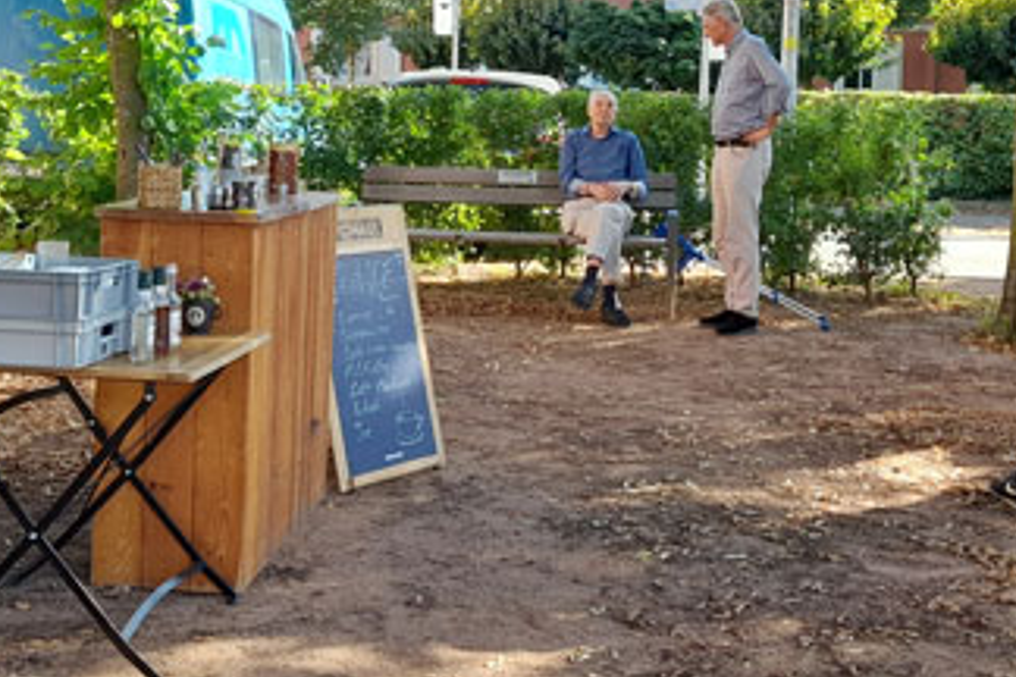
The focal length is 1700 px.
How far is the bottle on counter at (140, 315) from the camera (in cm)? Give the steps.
Edge pixels: (144, 269), (141, 361)
Actual size ≈ 25.5 cm
Size in pixels = √((144 − 141)² + (361 − 269)²) = 92 px
Depth = focal length × actual size ÷ size in pixels = 1700 × 25.5 ÷ 92 = 471.2 cm
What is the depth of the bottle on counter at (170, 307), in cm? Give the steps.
Edge pixels: (167, 263), (172, 349)
Actual size ≈ 24.9 cm
Size in pixels = √((172 − 167)² + (349 − 263)²) = 86 px
Depth = focal length × actual size ÷ size in pixels = 1700 × 24.9 ÷ 86 = 492.2 cm
